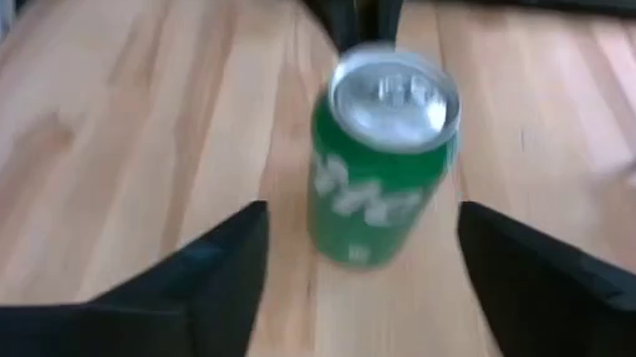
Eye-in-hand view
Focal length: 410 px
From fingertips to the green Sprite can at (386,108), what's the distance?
61 millimeters

